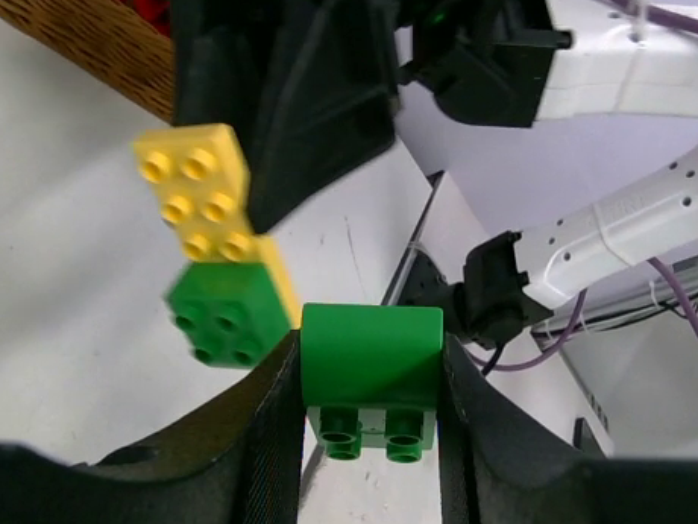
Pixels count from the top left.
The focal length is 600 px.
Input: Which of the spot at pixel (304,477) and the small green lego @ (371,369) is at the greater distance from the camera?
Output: the spot at pixel (304,477)
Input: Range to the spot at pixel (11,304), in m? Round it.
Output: 0.32 m
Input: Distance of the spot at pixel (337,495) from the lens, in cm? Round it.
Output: 44 cm
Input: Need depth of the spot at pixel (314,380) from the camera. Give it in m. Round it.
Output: 0.13 m
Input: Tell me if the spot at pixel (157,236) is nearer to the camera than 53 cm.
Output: yes
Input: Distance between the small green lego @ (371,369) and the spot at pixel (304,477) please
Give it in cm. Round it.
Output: 33 cm
